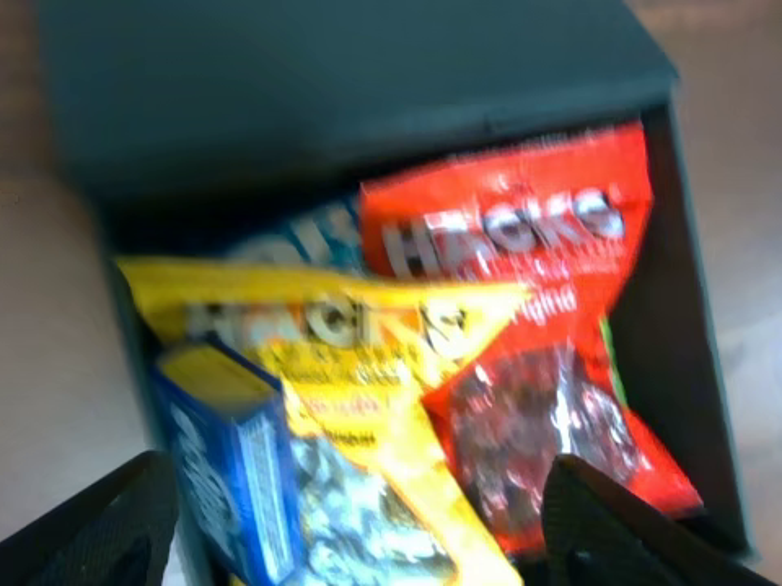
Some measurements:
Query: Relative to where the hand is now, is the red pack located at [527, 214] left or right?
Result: right
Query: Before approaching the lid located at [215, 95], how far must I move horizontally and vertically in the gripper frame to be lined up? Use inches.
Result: left by 1.4, up by 2.3
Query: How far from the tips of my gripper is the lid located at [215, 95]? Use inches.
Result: 4.1
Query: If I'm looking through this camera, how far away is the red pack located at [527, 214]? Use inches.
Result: 7.4
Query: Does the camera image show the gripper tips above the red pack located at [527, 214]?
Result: no
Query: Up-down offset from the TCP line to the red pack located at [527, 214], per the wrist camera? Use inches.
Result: up by 0.6
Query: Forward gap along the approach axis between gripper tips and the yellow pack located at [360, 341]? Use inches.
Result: 2.8
